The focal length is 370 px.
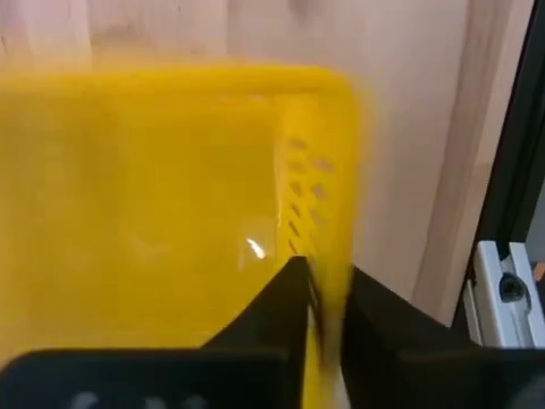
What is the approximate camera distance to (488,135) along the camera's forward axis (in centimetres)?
13.8

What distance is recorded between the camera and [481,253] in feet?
0.496

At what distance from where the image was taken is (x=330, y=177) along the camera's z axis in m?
0.092

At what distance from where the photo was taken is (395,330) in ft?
0.206

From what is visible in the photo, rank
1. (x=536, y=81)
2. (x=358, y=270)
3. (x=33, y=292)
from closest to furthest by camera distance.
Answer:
(x=358, y=270)
(x=536, y=81)
(x=33, y=292)

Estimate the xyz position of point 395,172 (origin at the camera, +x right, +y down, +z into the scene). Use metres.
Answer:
(0.048, -0.013, 0.141)

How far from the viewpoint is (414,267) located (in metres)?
0.154

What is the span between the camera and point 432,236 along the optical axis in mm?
150

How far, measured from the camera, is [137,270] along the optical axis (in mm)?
155

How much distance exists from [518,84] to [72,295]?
19.7 centimetres

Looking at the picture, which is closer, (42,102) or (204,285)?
(42,102)

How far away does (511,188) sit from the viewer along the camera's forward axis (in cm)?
14.6

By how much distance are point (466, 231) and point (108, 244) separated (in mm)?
148

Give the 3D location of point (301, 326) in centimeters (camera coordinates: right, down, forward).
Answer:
(0.5, 2.3, 6.8)

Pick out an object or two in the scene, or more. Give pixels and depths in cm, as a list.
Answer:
- black frame rail (509, 205): 14.9 cm

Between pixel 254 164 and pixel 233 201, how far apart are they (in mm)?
18

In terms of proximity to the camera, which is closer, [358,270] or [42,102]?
[358,270]

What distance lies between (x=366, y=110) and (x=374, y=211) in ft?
0.130
